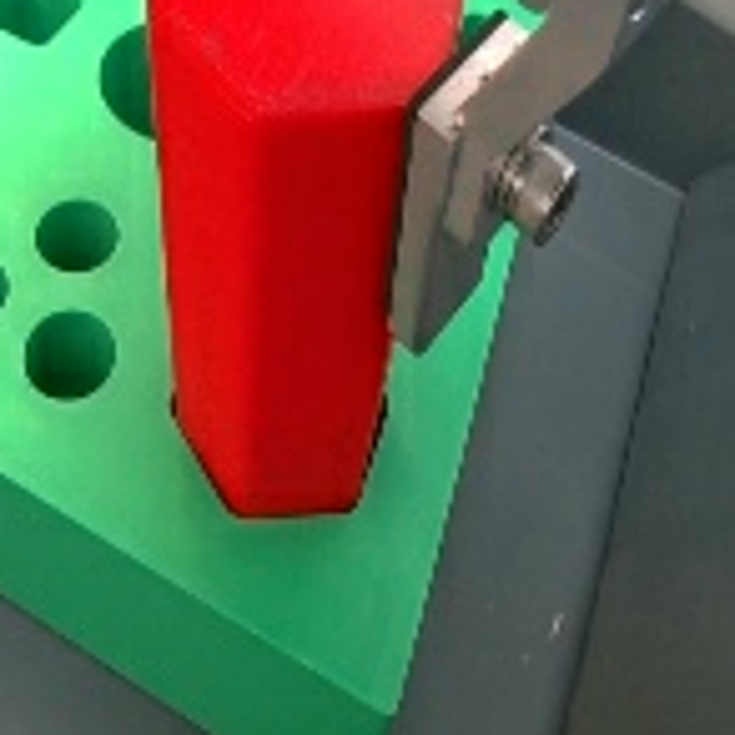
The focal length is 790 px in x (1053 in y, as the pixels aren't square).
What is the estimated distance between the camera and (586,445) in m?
0.281

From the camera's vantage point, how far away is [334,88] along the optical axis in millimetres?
115

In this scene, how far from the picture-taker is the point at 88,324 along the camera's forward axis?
203 millimetres

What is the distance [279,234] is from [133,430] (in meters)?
0.080

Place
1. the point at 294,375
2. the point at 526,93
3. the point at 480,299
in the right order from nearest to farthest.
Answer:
the point at 526,93 → the point at 294,375 → the point at 480,299

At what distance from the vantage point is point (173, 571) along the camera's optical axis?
0.172 meters

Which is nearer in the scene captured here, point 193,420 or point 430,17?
point 430,17

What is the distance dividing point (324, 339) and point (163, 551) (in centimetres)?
6.0

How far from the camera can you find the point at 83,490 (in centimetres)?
17.6

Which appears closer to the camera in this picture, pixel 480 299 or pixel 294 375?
pixel 294 375

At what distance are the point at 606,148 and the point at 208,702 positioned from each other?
26.5cm

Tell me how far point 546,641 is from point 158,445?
12.5 cm

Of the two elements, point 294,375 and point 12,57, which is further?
point 12,57

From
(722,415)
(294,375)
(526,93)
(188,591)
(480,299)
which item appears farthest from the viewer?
(722,415)

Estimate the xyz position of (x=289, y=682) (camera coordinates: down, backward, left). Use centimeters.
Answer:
(5.2, -17.4, 1.7)

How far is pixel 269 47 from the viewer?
0.117m

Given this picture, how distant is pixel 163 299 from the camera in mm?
209

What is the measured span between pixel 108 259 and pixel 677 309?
0.210 m

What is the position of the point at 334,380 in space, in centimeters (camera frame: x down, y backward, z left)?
(0.2, -15.0, 0.6)

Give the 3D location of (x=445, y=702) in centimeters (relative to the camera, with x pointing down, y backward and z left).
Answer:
(7.0, -22.5, -2.1)

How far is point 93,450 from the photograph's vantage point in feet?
0.596

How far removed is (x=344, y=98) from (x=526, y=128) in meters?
0.026

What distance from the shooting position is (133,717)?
0.666ft
